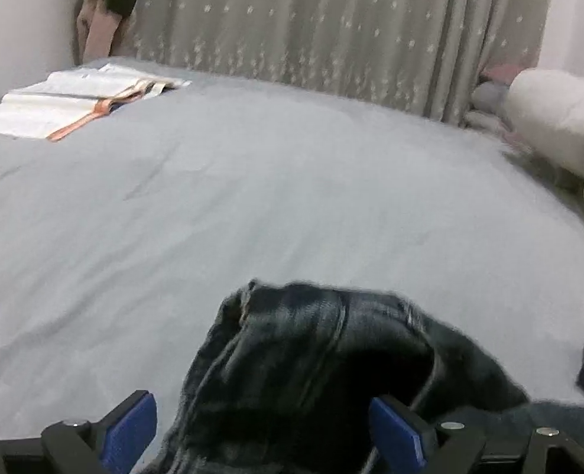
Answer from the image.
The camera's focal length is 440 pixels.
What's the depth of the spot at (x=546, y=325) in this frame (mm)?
425 mm

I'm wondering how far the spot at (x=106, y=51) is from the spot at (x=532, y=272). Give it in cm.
227.2 cm

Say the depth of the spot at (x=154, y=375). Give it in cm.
27.4 cm

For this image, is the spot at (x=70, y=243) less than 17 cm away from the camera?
nope

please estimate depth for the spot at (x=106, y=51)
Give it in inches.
81.6 in

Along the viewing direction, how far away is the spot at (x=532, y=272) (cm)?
53.7 cm

